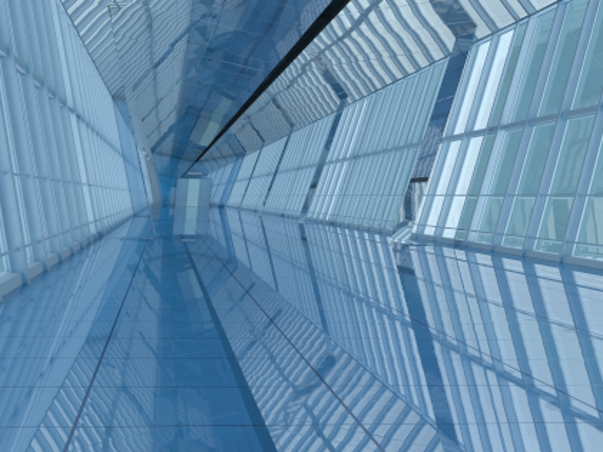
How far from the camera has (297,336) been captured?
792 centimetres

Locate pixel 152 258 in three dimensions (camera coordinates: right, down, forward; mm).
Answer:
(-1919, 339, 17249)

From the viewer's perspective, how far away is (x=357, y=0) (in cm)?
1804

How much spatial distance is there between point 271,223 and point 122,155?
1804 cm

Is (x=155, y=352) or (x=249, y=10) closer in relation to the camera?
(x=155, y=352)

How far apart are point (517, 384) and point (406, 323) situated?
9.19 feet

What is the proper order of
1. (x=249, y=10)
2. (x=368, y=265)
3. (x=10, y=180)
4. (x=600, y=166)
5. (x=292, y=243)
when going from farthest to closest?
1. (x=600, y=166)
2. (x=292, y=243)
3. (x=249, y=10)
4. (x=368, y=265)
5. (x=10, y=180)

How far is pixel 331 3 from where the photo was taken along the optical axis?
19.0m

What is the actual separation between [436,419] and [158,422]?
3.36ft

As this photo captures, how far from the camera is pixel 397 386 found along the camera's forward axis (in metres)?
5.92

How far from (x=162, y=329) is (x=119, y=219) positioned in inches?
648

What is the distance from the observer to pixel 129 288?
38.3 ft

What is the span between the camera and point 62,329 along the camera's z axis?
811cm

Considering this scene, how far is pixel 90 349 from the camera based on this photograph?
7.12 m

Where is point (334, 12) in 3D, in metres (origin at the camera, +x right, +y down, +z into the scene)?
(0.48, -3.32, 20.03)

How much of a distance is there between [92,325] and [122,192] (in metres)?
16.2

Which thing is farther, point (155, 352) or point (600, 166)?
point (600, 166)

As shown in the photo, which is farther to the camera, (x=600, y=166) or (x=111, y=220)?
(x=600, y=166)

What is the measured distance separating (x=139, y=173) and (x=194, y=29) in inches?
114

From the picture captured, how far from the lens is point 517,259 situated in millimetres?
19271

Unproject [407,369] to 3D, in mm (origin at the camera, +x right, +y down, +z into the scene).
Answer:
(527, 660, 6500)

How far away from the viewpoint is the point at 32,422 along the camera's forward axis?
4927 mm

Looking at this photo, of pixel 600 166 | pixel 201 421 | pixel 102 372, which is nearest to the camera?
pixel 201 421
